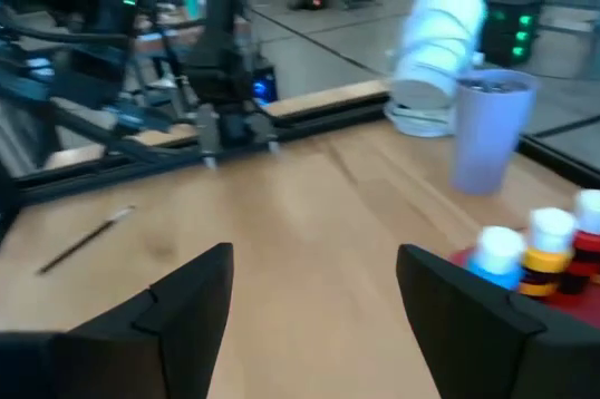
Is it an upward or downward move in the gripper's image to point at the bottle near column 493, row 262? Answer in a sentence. The gripper should go down.
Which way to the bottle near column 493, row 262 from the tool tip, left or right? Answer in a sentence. I'd say right.
